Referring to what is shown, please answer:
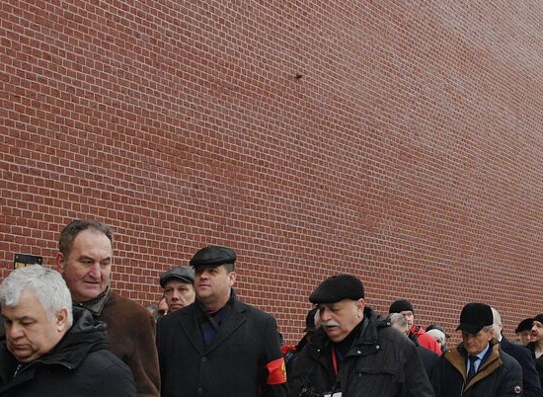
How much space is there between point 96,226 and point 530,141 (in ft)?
51.2

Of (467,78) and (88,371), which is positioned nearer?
(88,371)

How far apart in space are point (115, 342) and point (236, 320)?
76 centimetres

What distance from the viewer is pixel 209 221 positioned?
11390mm

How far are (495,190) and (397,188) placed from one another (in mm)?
3656

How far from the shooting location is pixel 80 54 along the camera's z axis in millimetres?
9873

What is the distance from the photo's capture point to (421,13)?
16.3 meters

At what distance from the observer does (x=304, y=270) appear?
13.0 m

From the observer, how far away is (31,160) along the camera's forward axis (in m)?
9.30

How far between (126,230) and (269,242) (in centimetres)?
248

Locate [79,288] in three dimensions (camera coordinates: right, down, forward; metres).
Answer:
(-0.78, 0.37, 5.20)

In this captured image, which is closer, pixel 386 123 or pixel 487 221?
pixel 386 123

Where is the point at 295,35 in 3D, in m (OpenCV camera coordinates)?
(0.26, -1.71, 13.19)

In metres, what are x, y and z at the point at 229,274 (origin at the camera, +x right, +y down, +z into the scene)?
(-0.19, 0.35, 5.83)

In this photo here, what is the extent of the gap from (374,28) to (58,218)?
6492mm

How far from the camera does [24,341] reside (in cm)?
366

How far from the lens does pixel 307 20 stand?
13445mm

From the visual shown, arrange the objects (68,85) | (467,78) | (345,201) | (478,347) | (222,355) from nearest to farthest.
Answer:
(222,355)
(478,347)
(68,85)
(345,201)
(467,78)

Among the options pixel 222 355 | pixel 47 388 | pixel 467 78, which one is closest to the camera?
pixel 47 388

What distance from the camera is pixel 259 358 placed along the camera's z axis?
228 inches

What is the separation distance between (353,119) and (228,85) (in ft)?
9.30

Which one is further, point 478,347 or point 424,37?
point 424,37

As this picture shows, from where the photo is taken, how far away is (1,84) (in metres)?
9.09
